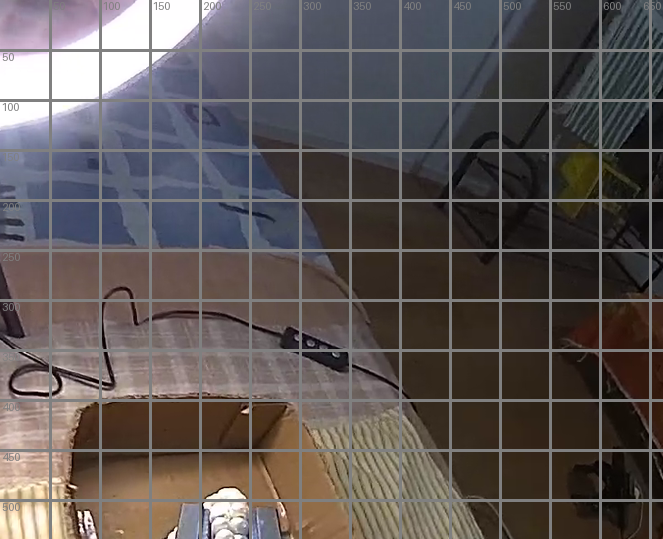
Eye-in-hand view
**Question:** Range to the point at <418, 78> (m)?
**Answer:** 1.998m

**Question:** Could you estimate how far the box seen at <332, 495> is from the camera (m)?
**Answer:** 0.362m

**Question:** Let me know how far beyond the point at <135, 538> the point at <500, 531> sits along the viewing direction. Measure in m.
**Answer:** 0.651m

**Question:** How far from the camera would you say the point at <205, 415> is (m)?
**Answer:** 0.381m

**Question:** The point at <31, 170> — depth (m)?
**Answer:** 0.633m

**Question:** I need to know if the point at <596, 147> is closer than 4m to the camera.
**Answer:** yes

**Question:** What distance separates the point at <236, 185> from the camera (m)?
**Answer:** 0.821m

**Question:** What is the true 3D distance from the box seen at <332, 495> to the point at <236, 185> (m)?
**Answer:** 0.555m

